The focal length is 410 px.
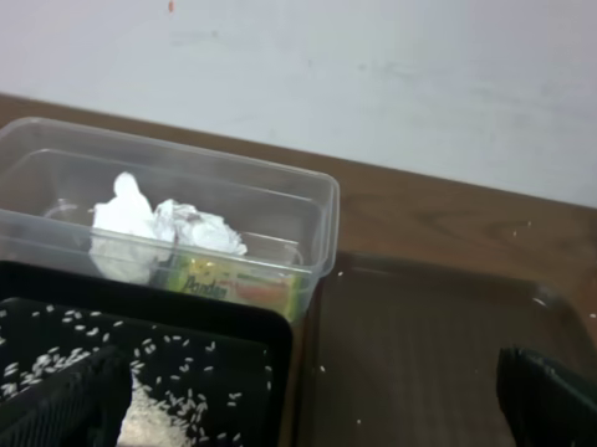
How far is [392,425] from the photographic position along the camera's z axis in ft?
1.07

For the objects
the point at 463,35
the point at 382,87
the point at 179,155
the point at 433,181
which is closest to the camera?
the point at 179,155

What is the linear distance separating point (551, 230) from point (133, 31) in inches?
24.54

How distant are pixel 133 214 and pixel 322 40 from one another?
0.30 m

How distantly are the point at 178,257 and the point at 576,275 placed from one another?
485 millimetres

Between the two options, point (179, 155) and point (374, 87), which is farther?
point (374, 87)

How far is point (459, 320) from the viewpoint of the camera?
0.42 metres

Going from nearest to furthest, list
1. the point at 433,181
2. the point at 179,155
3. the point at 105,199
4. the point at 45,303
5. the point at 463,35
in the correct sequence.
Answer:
the point at 45,303 < the point at 179,155 < the point at 105,199 < the point at 463,35 < the point at 433,181

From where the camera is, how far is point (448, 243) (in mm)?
506

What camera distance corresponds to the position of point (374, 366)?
1.194 ft

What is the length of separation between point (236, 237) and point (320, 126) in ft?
0.80

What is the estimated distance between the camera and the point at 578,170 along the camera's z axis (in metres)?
0.58

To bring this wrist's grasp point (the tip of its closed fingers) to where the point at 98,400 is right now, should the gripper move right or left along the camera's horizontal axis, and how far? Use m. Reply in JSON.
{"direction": "left", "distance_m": 0.043}

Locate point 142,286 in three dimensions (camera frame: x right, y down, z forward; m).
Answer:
(-0.131, 0.053, 0.343)

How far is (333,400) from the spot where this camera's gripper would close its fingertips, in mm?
268

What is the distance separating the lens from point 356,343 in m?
0.38

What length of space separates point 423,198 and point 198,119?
0.34 meters

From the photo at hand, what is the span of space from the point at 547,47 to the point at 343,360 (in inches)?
17.28

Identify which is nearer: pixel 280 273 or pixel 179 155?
pixel 280 273

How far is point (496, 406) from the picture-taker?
1.157ft

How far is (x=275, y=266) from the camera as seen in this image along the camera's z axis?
0.31 m

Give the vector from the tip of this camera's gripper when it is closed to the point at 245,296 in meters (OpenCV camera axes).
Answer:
(-0.047, 0.028, 0.250)

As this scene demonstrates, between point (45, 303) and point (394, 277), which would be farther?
point (394, 277)

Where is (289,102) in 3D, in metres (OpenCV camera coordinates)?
(-0.012, -0.167, 0.557)

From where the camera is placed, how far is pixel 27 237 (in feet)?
1.06

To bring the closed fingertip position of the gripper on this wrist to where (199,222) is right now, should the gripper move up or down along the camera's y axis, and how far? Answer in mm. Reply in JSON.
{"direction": "up", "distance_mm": 34}

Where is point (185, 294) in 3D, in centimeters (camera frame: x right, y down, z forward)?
(-9.4, 6.0, 34.2)
